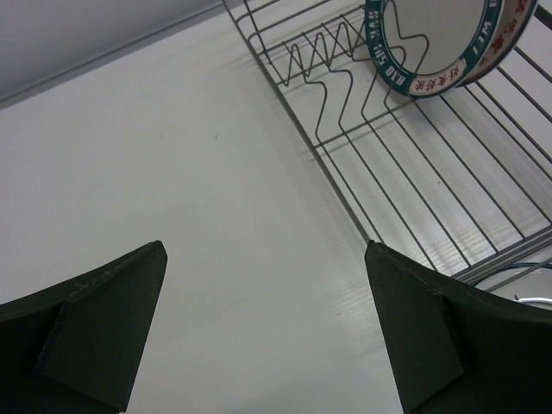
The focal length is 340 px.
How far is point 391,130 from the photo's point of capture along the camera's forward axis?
41.2cm

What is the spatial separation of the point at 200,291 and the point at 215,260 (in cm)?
3.8

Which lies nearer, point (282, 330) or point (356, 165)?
point (282, 330)

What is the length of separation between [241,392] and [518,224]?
1.086ft

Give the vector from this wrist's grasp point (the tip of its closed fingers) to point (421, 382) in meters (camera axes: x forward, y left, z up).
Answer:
(-0.056, -0.046, -0.030)

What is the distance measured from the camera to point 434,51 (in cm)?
36.1

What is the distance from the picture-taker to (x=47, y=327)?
0.07 metres

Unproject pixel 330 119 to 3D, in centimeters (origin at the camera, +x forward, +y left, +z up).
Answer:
(43.1, -6.6, 11.2)

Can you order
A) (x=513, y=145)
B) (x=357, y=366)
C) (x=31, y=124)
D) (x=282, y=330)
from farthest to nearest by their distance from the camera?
(x=31, y=124) > (x=513, y=145) > (x=282, y=330) > (x=357, y=366)

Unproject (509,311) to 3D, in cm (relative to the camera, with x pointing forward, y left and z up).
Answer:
(6.9, -4.8, -2.2)

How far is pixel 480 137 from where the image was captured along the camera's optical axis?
0.39 metres

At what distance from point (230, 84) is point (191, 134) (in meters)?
0.09

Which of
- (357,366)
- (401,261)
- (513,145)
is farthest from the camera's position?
(513,145)

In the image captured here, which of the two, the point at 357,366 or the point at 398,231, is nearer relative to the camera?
the point at 357,366

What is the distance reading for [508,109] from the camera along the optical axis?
39.7cm

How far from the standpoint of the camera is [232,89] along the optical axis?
476 mm

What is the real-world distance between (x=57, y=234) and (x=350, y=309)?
378mm

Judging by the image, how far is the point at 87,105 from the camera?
51.2 cm

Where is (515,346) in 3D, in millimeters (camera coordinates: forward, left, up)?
(56, -39, -23)

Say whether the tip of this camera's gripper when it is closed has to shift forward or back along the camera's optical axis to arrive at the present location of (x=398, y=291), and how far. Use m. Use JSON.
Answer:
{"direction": "back", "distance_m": 0.039}

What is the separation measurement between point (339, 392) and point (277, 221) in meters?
0.18

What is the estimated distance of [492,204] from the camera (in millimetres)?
359

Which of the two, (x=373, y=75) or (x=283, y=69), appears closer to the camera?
(x=373, y=75)

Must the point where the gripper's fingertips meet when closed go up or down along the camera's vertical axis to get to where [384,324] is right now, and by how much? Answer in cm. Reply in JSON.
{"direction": "down", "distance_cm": 2.5}

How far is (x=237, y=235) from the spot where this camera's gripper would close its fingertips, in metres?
0.25

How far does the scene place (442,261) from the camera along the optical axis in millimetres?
346

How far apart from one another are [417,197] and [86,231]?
15.94 inches
